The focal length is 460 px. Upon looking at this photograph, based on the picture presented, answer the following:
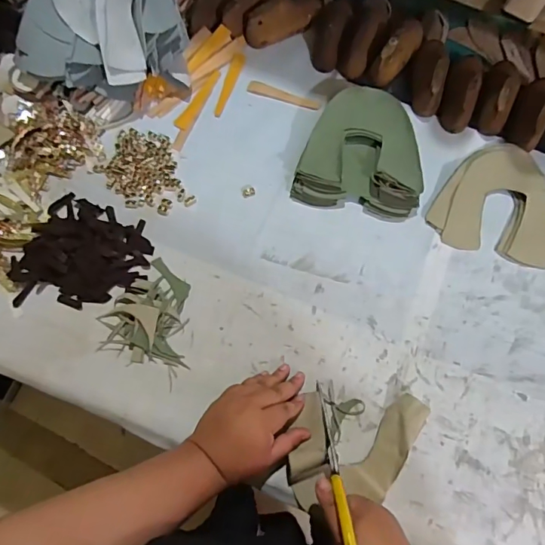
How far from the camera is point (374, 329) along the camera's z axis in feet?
1.91

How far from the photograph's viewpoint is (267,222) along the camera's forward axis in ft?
2.06

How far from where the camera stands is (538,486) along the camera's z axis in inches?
20.76

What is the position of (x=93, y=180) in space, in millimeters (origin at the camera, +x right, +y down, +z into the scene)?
(-253, -130, 639)

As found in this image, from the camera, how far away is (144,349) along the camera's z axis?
55.6cm

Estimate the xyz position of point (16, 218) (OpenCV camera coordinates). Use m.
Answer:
(-0.340, -0.071, 0.602)

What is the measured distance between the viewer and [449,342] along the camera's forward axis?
57.9 centimetres

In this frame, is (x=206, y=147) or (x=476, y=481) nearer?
(x=476, y=481)

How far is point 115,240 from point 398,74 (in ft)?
1.61

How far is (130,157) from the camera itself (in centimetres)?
65.0

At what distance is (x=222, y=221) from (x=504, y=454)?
1.489 ft

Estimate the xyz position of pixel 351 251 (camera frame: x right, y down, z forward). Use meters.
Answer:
(0.107, -0.029, 0.615)

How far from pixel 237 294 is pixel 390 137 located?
11.95 inches

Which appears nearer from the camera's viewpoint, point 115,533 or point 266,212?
point 115,533

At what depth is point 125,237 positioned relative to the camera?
1.978ft

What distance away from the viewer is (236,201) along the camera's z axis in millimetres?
638

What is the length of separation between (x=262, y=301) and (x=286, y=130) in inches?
10.46

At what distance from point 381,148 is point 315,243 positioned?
0.17 metres

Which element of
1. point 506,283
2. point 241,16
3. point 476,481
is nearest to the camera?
point 476,481

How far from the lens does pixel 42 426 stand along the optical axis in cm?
123.9

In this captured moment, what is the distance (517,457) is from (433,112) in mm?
478

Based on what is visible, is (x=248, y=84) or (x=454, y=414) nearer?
(x=454, y=414)

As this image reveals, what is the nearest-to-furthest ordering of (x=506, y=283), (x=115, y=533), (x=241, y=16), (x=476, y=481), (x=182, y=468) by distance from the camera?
(x=115, y=533) < (x=182, y=468) < (x=476, y=481) < (x=506, y=283) < (x=241, y=16)
